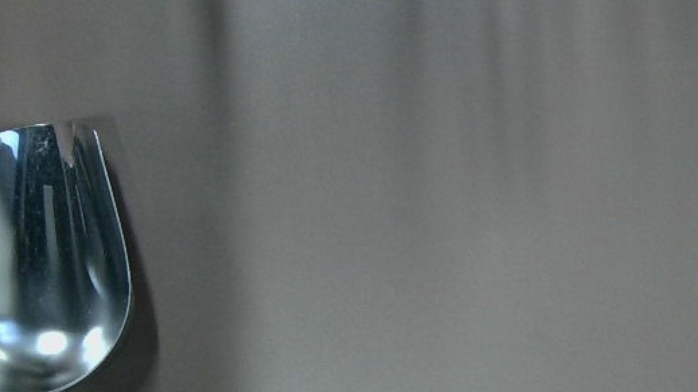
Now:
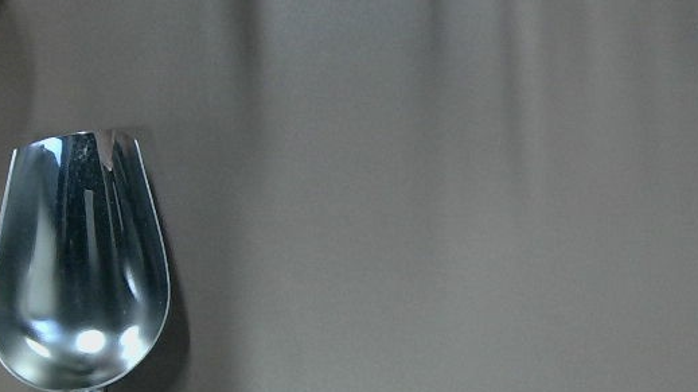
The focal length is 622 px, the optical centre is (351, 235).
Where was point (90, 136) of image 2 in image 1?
[50, 128]
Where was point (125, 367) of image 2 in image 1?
[86, 369]
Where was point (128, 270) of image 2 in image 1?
[91, 268]
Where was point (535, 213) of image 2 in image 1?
[520, 202]
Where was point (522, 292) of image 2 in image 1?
[507, 286]
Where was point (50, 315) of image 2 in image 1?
[8, 316]
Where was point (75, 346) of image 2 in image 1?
[36, 348]
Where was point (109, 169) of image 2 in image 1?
[70, 163]
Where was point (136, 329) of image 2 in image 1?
[100, 329]
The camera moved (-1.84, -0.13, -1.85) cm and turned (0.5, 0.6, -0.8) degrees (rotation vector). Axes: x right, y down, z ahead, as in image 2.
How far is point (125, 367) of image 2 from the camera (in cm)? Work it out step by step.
In image 1: (86, 369)
Lens distortion: small
Corrected for the turn = (86, 369) rotated by (-0.5, -0.6, 0.8) degrees = (76, 372)
Disparity in x = 76 − 125 = -49 px
Pixels from centre = 76 − 351 = -275 px
Depth = (focal length × move right − pixels from centre × move ahead) / disparity = (622 × (-1.84) − (-275) × (-1.85)) / (-49) = (-1144.48 − 508.75) / (-49) = -1653.23 / (-49) = 33.7 cm
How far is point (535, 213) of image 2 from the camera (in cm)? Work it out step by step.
In image 1: (520, 202)
Lens distortion: small
Corrected for the turn = (520, 202) rotated by (-0.5, -0.6, 0.8) degrees = (513, 210)
Disparity in x = 513 − 535 = -22 px
Pixels from centre = 513 − 351 = 162 px
Depth = (focal length × move right − pixels from centre × move ahead) / disparity = (622 × (-1.84) − 162 × (-1.85)) / (-22) = (-1144.48 − (-299.7)) / (-22) = -844.78 / (-22) = 38.4 cm
